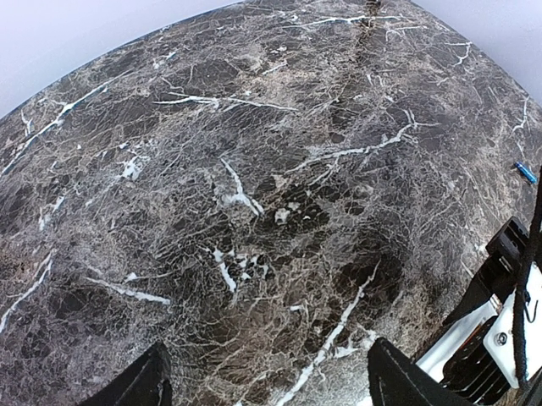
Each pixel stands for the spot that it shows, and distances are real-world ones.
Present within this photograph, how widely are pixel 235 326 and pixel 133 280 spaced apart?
9.6 cm

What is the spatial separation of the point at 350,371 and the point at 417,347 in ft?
0.216

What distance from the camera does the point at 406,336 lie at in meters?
0.214

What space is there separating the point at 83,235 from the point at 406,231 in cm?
31.2

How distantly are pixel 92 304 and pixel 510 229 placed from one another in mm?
341

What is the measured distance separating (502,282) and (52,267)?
370 mm

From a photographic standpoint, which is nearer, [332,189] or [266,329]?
[266,329]

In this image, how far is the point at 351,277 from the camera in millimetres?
237

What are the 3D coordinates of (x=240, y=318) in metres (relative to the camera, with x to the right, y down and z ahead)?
(-0.019, 0.091, 0.220)

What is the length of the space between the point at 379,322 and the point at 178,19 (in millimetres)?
534

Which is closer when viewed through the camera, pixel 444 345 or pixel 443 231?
pixel 444 345

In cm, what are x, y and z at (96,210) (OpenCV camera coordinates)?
(-16.6, 0.6, 25.4)

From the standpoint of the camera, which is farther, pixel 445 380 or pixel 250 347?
pixel 250 347

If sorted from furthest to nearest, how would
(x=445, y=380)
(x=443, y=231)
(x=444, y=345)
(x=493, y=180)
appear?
(x=493, y=180) > (x=443, y=231) > (x=444, y=345) > (x=445, y=380)

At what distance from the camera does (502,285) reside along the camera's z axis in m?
0.140

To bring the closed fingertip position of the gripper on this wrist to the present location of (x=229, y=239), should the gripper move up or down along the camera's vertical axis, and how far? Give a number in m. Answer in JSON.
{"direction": "up", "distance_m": 0.023}

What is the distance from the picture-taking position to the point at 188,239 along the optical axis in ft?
0.809

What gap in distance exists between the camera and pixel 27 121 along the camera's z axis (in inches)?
12.04

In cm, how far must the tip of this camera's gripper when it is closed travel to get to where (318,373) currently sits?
14.2

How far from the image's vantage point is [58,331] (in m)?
0.200

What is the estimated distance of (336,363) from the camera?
0.205 m

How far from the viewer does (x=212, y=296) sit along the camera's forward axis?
0.226 metres

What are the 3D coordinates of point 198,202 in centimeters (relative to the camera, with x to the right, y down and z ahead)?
(-6.0, -0.1, 26.2)

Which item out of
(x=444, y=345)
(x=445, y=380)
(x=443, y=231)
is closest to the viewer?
(x=445, y=380)

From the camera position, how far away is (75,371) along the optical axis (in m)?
0.186

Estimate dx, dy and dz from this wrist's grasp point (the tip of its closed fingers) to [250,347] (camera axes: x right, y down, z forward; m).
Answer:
(-0.013, 0.059, 0.117)

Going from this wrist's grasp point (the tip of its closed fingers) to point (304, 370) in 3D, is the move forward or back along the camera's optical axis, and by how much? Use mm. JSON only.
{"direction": "forward", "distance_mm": 110}
